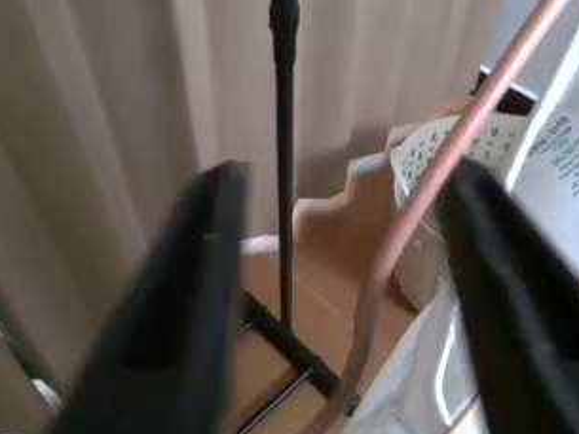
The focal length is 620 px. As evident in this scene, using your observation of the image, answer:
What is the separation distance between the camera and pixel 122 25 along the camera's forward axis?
0.869 metres

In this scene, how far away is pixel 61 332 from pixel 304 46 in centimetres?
67.6

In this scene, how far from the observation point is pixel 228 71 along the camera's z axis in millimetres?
1030

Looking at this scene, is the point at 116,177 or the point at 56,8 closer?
the point at 56,8

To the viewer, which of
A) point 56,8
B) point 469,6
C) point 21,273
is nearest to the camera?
point 56,8

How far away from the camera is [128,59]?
911 mm

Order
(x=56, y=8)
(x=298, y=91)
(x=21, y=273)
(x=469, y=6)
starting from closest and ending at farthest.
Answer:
(x=56, y=8) → (x=21, y=273) → (x=298, y=91) → (x=469, y=6)

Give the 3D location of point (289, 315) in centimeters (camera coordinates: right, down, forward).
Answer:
(-0.2, 19.6, 122.7)

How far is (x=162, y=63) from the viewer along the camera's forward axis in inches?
36.43

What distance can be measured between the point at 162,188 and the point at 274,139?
9.81 inches

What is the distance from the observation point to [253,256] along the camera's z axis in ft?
4.802

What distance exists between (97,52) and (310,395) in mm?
756

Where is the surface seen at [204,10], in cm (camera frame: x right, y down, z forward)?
(-12.8, -30.8, 90.9)

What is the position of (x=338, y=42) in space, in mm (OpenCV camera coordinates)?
(93, -337, 1179)

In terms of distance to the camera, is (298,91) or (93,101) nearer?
(93,101)

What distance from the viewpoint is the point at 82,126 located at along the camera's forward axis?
90.3 centimetres

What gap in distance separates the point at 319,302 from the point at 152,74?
65.4cm

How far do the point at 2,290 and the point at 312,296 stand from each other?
67.2cm

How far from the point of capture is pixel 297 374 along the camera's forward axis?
1247 mm

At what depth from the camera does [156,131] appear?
1.030 meters

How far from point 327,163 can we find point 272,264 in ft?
0.877

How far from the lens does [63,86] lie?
0.829m

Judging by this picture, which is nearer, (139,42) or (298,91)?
(139,42)
